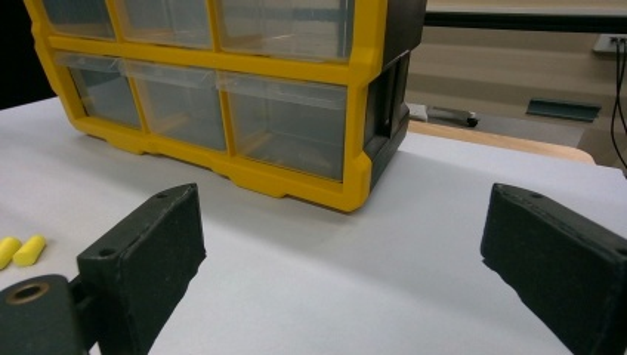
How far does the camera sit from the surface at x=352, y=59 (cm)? 20.3 centimetres.
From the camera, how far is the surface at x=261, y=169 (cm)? 28.4 centimetres.
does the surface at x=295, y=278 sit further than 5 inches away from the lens Yes.
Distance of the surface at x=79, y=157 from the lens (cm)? 36.2 centimetres.
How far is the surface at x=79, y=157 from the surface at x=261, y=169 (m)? 0.233 metres.
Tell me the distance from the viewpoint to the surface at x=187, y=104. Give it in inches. 12.2 inches.
